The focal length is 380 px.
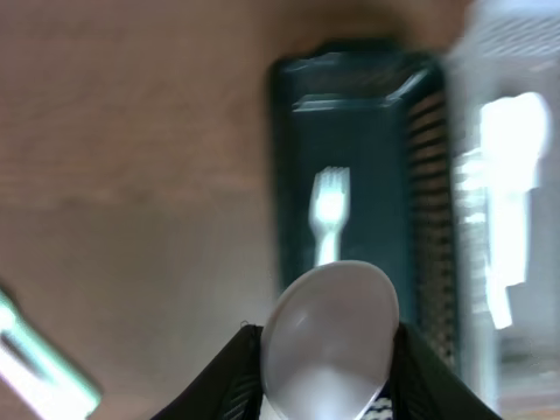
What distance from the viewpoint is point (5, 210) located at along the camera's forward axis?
0.354 meters

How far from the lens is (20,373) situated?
358mm

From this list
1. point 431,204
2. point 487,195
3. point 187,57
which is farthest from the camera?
point 187,57

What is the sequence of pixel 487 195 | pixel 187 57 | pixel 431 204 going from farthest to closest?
pixel 187 57 → pixel 487 195 → pixel 431 204

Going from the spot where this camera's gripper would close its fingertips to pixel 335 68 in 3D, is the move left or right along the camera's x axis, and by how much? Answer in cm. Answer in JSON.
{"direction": "right", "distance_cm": 3.7}

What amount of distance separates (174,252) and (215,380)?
0.294 metres

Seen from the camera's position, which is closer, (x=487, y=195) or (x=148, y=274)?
(x=487, y=195)

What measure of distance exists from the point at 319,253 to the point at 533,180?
207 mm

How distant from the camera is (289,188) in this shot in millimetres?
335

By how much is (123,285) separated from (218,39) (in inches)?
9.19

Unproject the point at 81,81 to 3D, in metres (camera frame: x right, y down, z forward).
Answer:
(-0.171, -0.112, 0.346)

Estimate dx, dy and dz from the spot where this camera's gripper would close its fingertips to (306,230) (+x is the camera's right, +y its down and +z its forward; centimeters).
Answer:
(1.5, -1.6, 24.2)

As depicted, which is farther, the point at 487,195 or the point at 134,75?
the point at 134,75

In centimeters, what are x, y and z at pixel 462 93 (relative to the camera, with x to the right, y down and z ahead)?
(12.8, -8.1, 25.3)

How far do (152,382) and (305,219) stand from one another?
0.667 ft

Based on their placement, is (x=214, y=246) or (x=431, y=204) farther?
(x=214, y=246)

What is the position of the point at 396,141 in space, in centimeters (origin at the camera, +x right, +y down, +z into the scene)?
(10.4, -6.1, 33.0)

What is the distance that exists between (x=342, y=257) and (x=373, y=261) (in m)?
0.029

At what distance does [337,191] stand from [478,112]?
136 millimetres

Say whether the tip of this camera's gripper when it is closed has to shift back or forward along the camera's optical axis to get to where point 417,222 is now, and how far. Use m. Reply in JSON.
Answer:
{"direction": "forward", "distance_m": 0.224}

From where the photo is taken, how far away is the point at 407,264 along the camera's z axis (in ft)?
1.095

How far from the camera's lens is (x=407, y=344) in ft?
0.248

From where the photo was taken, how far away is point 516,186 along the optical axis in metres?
0.321

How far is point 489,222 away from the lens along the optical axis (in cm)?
32.4

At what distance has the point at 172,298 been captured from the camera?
1.150ft

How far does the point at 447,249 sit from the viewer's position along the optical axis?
28.2cm

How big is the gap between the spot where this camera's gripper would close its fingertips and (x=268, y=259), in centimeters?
25.0
